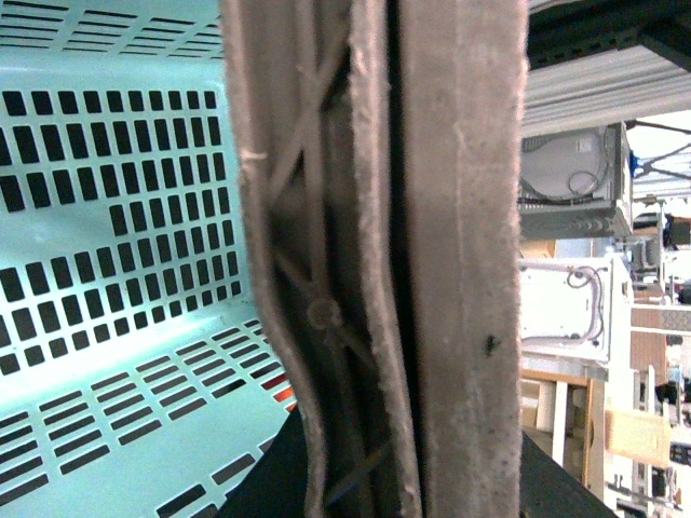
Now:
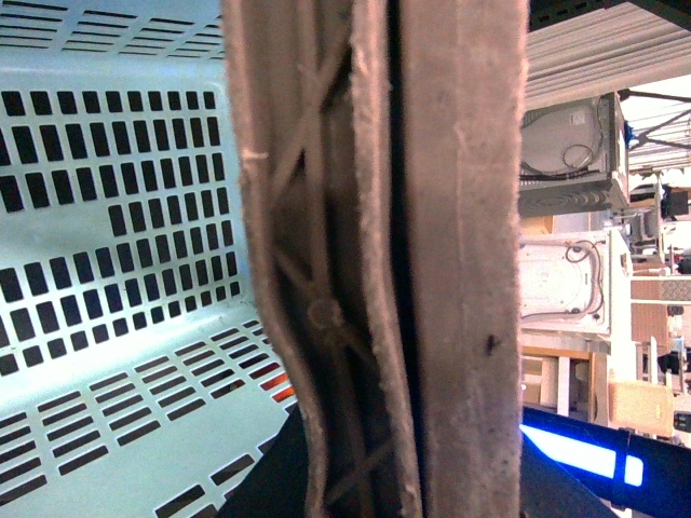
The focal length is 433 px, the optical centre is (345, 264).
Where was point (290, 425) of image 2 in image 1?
on the gripper
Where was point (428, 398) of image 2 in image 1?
on the gripper
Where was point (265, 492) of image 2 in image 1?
on the gripper
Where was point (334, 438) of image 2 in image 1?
on the gripper
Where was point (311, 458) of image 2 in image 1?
on the gripper
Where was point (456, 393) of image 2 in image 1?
on the gripper
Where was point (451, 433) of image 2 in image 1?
on the gripper
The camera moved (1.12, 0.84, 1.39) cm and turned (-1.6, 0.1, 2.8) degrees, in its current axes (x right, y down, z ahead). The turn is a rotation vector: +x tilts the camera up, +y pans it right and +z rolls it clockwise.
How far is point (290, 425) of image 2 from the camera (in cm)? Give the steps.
In image 1: it moves with the camera, so can't triangulate
Estimated depth: about 7.0 cm
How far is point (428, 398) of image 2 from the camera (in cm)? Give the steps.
In image 1: it moves with the camera, so can't triangulate
Estimated depth: about 5.2 cm
